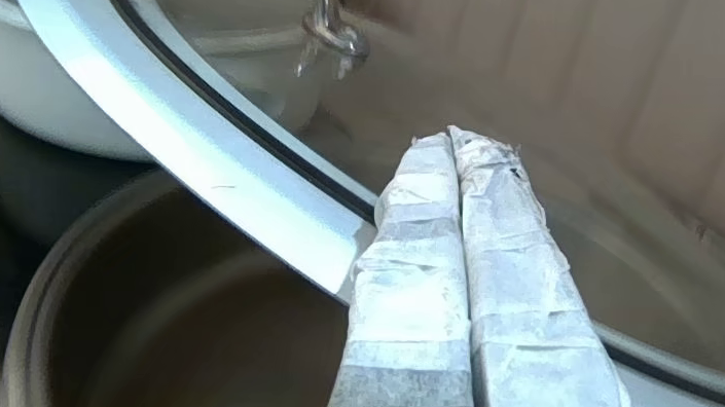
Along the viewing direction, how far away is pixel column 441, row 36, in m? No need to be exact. 0.69 metres
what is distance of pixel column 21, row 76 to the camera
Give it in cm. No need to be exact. 55 centimetres
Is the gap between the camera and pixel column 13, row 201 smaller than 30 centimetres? no
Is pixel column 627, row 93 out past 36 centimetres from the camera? yes
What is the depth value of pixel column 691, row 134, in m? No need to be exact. 0.46 metres
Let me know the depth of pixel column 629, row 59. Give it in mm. 495 millimetres
